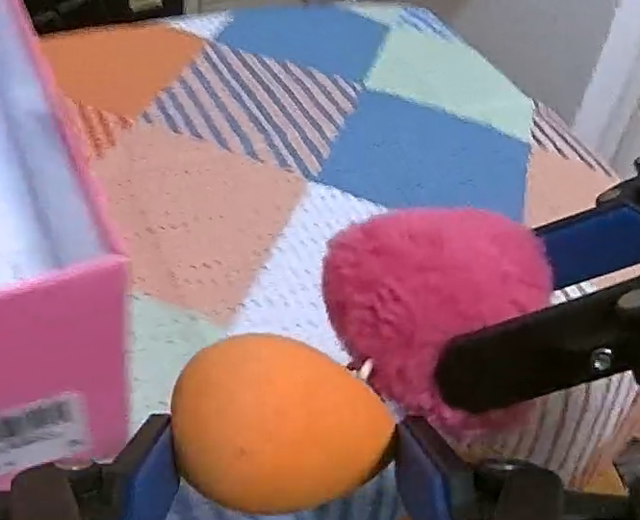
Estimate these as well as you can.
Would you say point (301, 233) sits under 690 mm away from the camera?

Yes.

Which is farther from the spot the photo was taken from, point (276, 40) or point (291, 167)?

Point (276, 40).

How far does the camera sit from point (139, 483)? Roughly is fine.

About 117 mm.

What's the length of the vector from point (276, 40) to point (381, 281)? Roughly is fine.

About 400 mm.

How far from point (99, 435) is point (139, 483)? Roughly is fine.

About 147 mm.

